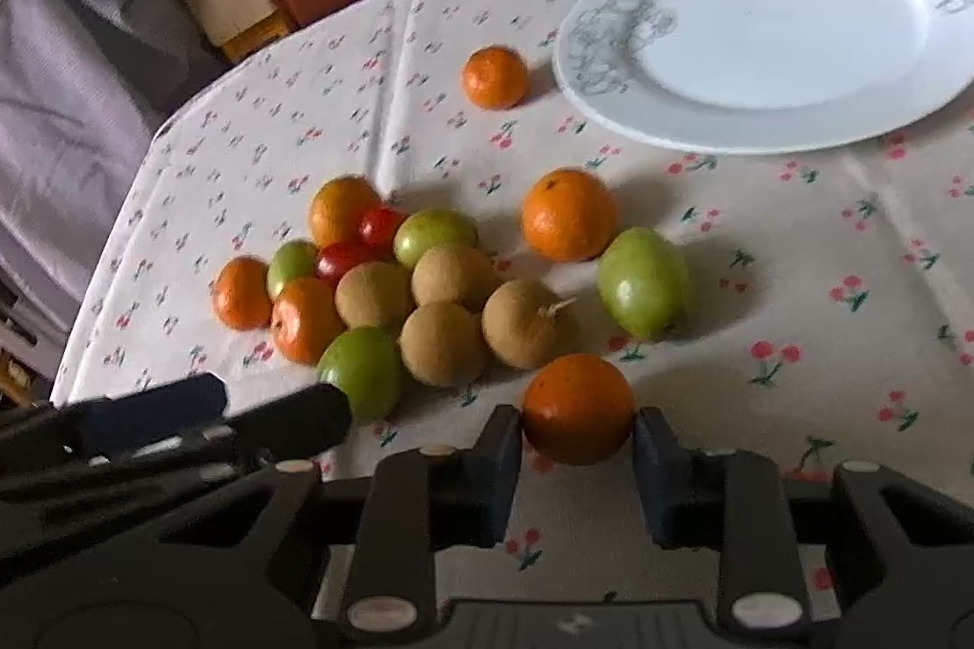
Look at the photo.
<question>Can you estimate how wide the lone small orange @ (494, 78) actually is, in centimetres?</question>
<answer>~3.3 cm.</answer>
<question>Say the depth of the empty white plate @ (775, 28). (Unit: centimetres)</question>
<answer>~27.3 cm.</answer>
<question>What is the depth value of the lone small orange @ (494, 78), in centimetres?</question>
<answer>~28.6 cm.</answer>
